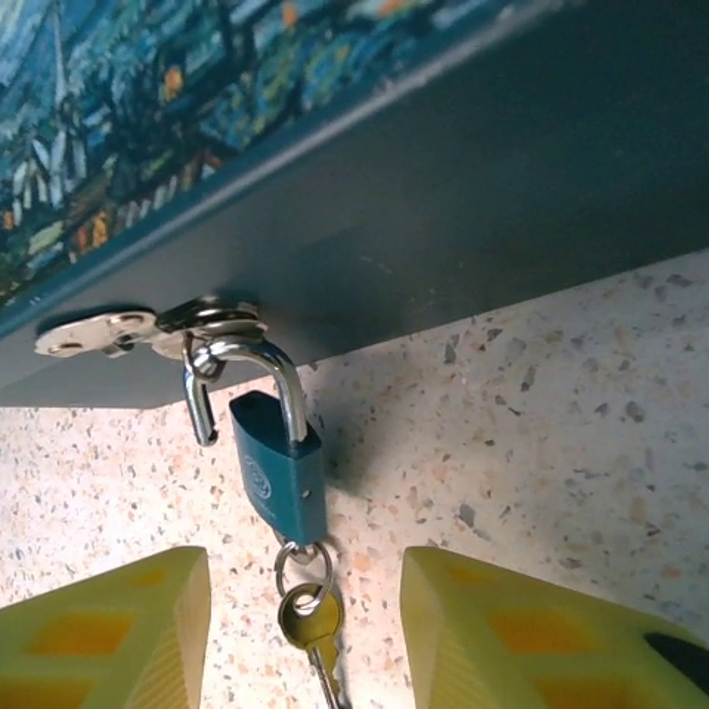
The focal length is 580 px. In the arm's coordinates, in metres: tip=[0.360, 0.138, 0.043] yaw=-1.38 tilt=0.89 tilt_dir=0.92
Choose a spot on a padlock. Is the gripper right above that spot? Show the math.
Padlock: at (275, 439)
Going straight down, the gripper lands at: (407, 548)
Gap right in the image ≈ -0.010 m
Gap up in the image ≈ 0.021 m
Image right, in the arm's axes = (cos(yaw), sin(yaw)) = (cos(-1.38), sin(-1.38)) = (0.190, -0.982)
Image up, in the arm's axes = (-sin(yaw), cos(yaw)) = (0.982, 0.190)
Move = gap right × image right + gap up × image up = -0.010 × (0.190, -0.982) + 0.021 × (0.982, 0.190) = (0.019, 0.014) m
New position = tip + move = (0.360, 0.138) + (0.019, 0.014) = (0.379, 0.152) m
Length of the move = √(0.019² + 0.014²) = 0.024 m
Lined up (within 0.02 m)? 0.024 ≥ 0.02, so no
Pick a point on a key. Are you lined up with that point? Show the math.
Key: at (312, 634)
Going straight down, the gripper lands at: (407, 548)
Gap right in the image ≈ -0.022 m
Gap up in the image ≈ -0.020 m
Image right, in the arm's axes = (cos(yaw), sin(yaw)) = (cos(-1.38), sin(-1.38)) = (0.190, -0.982)
Image up, in the arm's axes = (-sin(yaw), cos(yaw)) = (0.982, 0.190)
Move = gap right × image right + gap up × image up = -0.022 × (0.190, -0.982) + (-0.020) × (0.982, 0.190) = (-0.024, 0.018) m
New position = tip + move = (0.360, 0.138) + (-0.024, 0.018) = (0.336, 0.156) m
Length of the move = √((-0.024)² + 0.018²) = 0.030 m
Lined up (within 0.02 m)? 0.030 ≥ 0.02, so no
